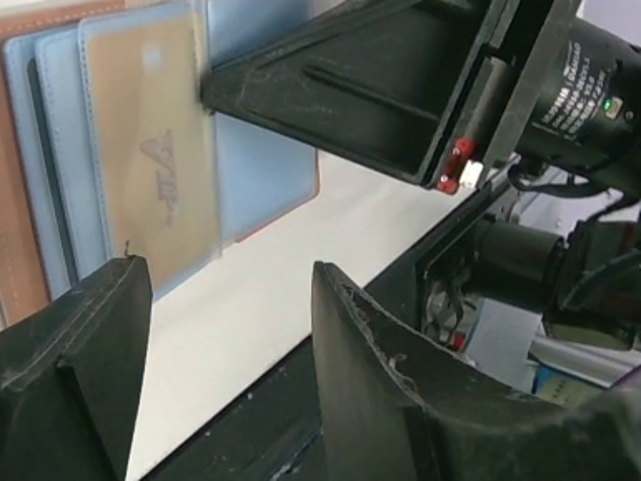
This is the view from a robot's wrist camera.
* **the tan credit card at 152,123 measured length:** 3.7 inches
